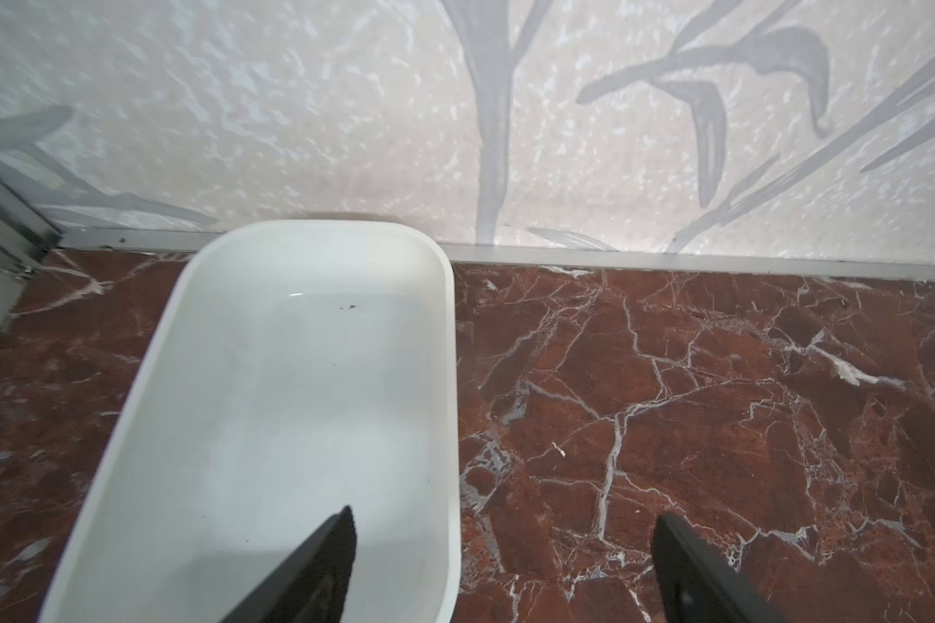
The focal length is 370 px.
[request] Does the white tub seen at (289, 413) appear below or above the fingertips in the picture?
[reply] Above
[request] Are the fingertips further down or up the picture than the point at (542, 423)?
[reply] Down
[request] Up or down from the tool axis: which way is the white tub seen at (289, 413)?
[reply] Down
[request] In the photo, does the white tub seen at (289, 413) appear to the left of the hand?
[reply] Yes
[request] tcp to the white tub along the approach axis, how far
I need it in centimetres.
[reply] Approx. 13.8 centimetres
